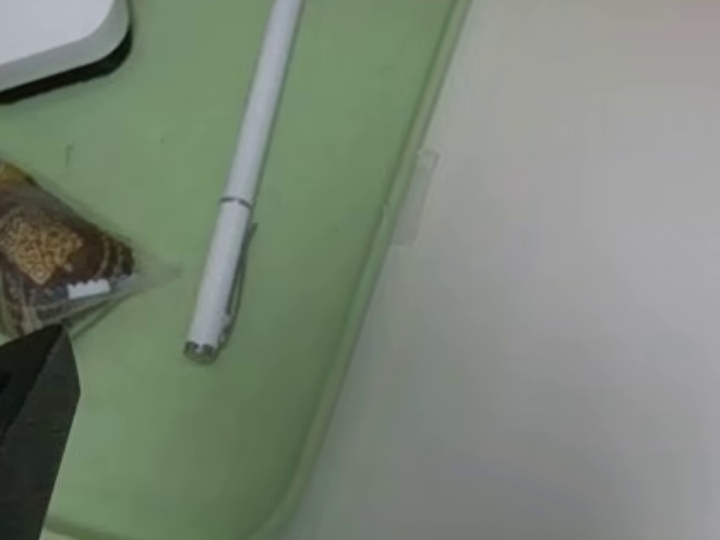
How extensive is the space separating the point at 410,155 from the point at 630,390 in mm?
94

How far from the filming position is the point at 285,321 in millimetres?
315

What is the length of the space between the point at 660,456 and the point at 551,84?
116mm

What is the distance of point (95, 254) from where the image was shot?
307 millimetres

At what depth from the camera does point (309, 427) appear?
0.984 feet

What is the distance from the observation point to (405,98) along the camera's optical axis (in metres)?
0.338

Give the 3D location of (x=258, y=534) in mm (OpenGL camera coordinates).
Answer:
(-27, -69, -287)

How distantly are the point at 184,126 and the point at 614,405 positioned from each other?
0.508 ft

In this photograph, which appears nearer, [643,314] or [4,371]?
[4,371]

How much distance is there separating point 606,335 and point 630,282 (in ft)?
0.055

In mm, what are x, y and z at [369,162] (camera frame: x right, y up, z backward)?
(3, 31, -331)

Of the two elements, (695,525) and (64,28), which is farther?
(64,28)

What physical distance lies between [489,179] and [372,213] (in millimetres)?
35

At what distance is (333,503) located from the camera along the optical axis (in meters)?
0.292

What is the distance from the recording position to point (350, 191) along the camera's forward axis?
32.8 cm

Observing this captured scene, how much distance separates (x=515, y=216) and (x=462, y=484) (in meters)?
0.079

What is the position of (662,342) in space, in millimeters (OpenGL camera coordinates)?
(81, -19, -295)

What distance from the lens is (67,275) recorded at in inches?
11.84

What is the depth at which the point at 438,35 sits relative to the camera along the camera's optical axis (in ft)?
1.134

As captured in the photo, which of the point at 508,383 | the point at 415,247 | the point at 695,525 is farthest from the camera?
the point at 415,247

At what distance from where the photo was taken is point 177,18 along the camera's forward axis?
36.5cm

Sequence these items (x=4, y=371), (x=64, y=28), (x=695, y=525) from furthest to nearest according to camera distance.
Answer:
(x=64, y=28)
(x=695, y=525)
(x=4, y=371)
